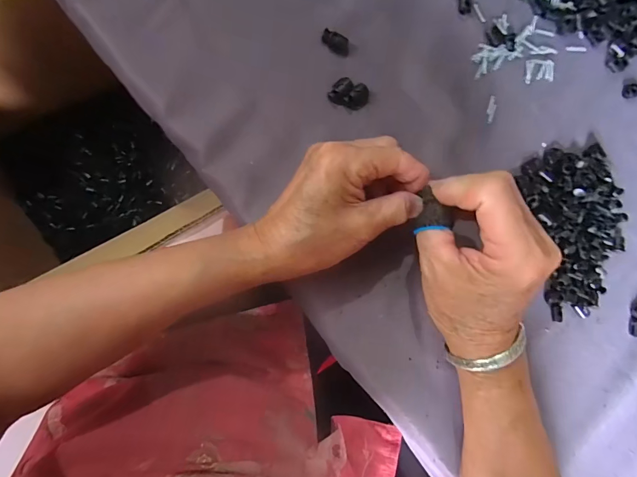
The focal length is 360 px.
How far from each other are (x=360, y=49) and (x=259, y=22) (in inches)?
3.21

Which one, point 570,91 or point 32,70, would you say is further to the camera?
point 32,70

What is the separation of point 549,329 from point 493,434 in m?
0.119

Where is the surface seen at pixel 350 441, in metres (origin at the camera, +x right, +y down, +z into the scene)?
(0.033, 0.206, 0.365)

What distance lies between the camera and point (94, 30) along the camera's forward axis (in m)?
0.264

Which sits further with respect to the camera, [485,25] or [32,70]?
[32,70]

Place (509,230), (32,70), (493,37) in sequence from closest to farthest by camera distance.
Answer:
(509,230) → (493,37) → (32,70)

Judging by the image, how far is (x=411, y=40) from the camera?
0.296m

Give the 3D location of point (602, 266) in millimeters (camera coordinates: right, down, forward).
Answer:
(245, 24, 310)

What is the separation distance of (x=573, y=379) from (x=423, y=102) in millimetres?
269

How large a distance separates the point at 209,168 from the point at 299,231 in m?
0.102

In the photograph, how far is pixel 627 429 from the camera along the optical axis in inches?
12.39

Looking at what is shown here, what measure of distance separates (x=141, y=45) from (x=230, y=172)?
0.375ft

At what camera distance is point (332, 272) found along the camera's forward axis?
0.914 ft

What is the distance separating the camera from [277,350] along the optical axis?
0.364 m

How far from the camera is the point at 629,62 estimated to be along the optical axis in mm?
321

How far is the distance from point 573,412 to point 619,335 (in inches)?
3.14

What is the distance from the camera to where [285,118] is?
0.279 m

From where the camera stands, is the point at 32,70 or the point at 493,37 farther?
the point at 32,70

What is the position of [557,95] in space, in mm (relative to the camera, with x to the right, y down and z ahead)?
(209, -126, 315)

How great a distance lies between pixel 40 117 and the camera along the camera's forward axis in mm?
653

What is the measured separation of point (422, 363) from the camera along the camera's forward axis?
0.287m

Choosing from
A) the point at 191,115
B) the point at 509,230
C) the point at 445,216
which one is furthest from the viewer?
the point at 191,115
